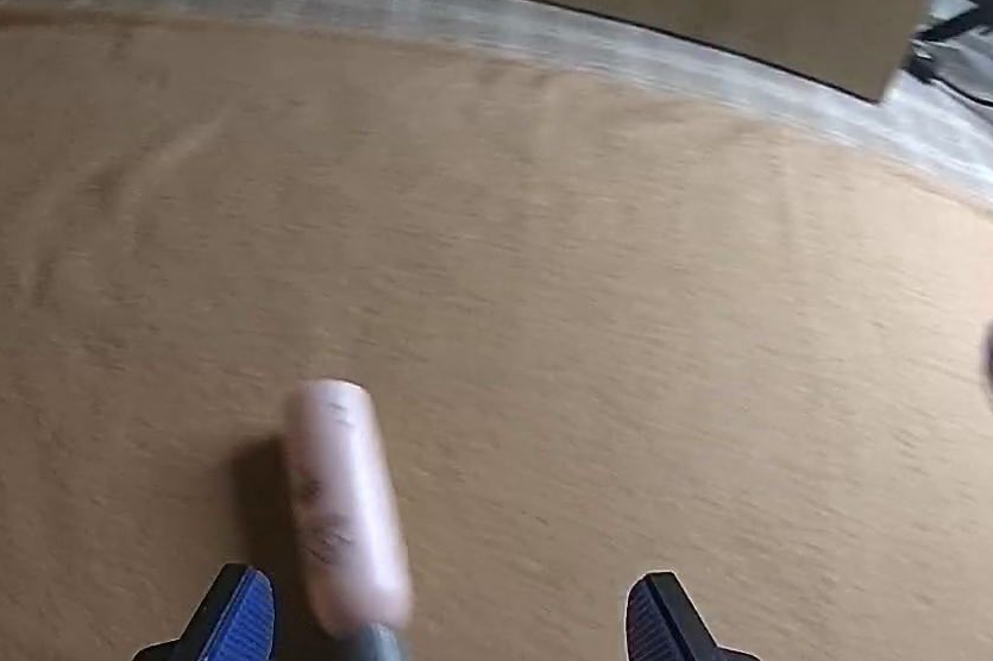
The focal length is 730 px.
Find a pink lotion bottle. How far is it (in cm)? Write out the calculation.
Position in the image: (357, 571)
Endpoints: (301, 554), (402, 536)
Size in the image = √((402 - 301)² + (554 - 536)²) = 103 px
Real size ≈ 2.1 cm
Distance = focal length × real size / size in the image = 730 × 2.1 / 103 = 14.9 cm
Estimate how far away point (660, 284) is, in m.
0.210
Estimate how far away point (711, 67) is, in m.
0.279
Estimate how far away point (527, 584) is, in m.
0.162
